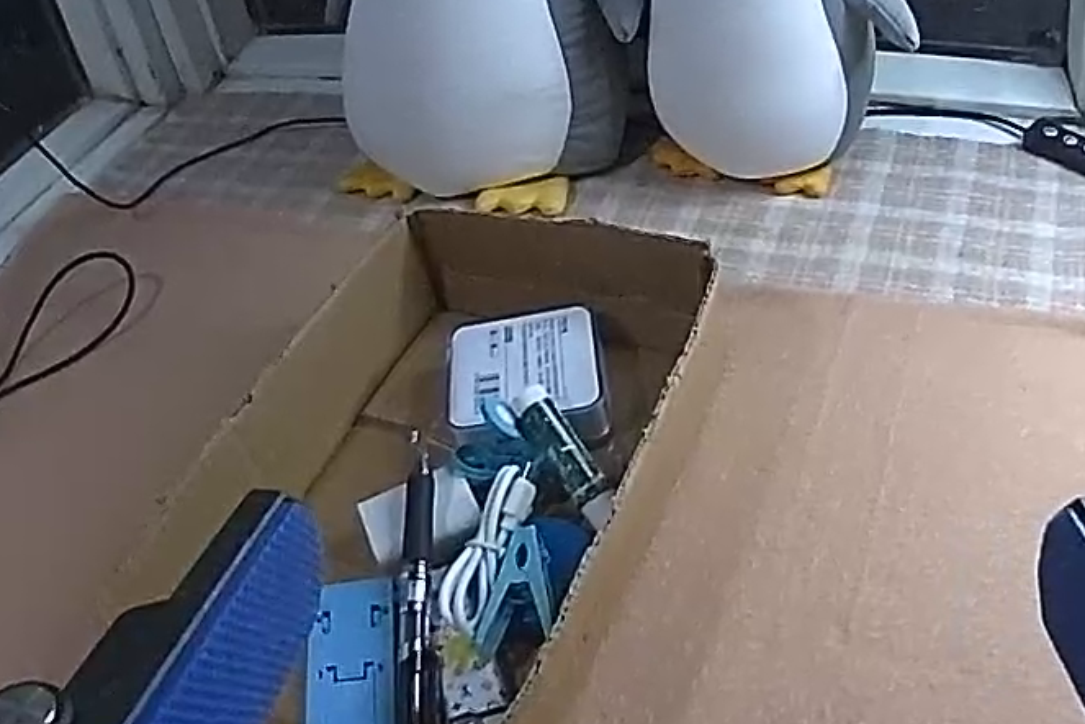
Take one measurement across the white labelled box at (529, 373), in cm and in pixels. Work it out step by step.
Physical size ≈ 7.0 cm
Opposite edges: (447, 373), (603, 373)
Size in the image = 603 - 447 = 156 px
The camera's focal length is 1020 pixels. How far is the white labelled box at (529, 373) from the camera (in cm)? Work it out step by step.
Depth = focal length · physical size / size in the image = 1020 · 7.0 / 156 = 45.8 cm
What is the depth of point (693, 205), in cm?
57.6
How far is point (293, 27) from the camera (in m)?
0.799
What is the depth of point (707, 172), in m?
0.594
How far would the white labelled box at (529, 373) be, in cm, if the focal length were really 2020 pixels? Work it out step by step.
Depth = focal length · physical size / size in the image = 2020 · 7.0 / 156 = 90.6 cm
